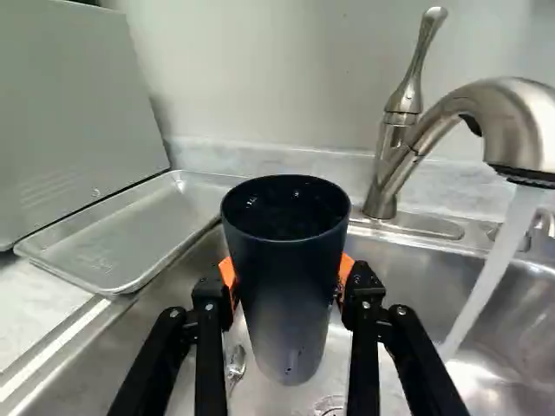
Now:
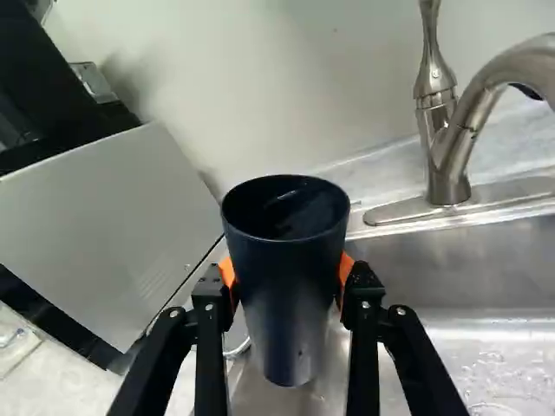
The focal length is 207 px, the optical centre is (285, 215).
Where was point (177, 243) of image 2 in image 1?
[90, 161]
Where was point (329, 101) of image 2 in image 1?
[314, 83]
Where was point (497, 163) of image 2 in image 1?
[423, 200]
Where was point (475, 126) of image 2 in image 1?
[420, 151]
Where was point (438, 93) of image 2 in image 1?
[404, 113]
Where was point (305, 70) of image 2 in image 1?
[303, 39]
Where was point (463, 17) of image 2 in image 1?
[449, 62]
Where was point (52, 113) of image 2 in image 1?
out of view
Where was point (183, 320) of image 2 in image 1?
on the gripper
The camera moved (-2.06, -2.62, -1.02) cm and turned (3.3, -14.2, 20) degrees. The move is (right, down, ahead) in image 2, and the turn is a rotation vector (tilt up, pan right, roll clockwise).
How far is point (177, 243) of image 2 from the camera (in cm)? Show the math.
Same point in image 1: (90, 161)
Lens distortion: small
Without the rotation = (90, 161) rotated by (-3.3, 14.2, -20) degrees = (166, 231)
Shift in y = 231 - 243 = -12 px
Pixels from centre = 231 - 215 = 16 px
Depth = (focal length × move down - pixels from centre × move ahead) / shift = (207 × (-2.62) - 16 × (-1.02)) / (-12) = (-542.34 - (-16.32)) / (-12) = -526.02 / (-12) = 43.8 cm
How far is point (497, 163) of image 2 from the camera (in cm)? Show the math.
Same point in image 1: (423, 200)
Lens distortion: too large to triangulate
Depth by eye ≈ 33.0 cm
